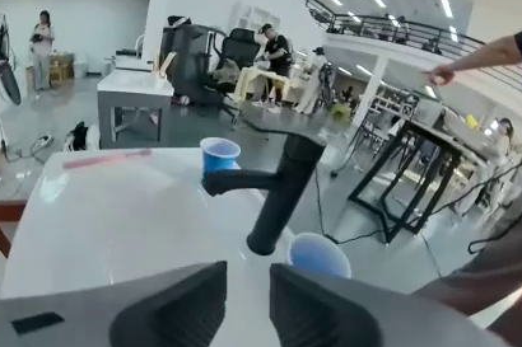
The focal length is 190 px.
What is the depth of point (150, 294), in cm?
6.0
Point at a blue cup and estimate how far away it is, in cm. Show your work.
Location: (220, 153)
Opposite edges: (203, 156), (239, 151)
Apparent size = sqrt((239 - 203)^2 + (156 - 151)^2) = 36 px
Actual size: about 6.8 cm
Depth = focal length * actual size / apparent size = 190 * 6.8 / 36 = 35.9 cm
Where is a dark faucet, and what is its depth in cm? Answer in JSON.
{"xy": [287, 184], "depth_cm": 21.1}
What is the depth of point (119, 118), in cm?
139.8
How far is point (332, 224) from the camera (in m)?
1.147
